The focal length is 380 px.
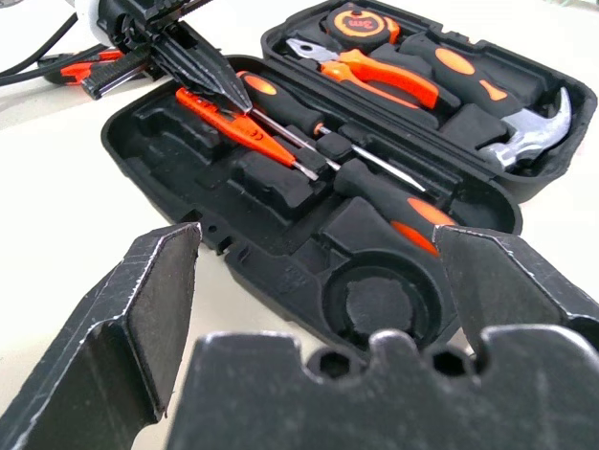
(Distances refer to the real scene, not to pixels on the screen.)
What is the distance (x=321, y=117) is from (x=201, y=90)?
0.083 meters

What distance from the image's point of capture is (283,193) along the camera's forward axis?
223 millimetres

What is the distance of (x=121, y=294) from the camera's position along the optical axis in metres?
0.061

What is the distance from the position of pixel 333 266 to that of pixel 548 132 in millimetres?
179

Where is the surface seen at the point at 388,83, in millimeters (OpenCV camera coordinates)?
(69, -110, 294)

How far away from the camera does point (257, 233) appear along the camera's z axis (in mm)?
223

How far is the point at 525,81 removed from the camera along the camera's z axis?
0.289 m

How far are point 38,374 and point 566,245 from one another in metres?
0.254

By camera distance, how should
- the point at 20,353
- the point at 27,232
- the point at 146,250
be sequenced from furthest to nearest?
1. the point at 27,232
2. the point at 20,353
3. the point at 146,250

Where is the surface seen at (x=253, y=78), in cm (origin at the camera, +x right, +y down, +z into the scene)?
(-3.4, -11.0, 28.1)

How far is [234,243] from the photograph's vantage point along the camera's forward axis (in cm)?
19.9

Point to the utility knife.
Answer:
(87,74)

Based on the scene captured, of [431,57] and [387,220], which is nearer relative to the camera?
[387,220]

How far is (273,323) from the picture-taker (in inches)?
7.55

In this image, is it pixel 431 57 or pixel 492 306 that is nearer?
pixel 492 306

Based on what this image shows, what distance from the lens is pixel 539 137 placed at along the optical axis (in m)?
0.250

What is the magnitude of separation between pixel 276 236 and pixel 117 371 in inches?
6.48

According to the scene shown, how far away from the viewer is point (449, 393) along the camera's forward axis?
44 mm
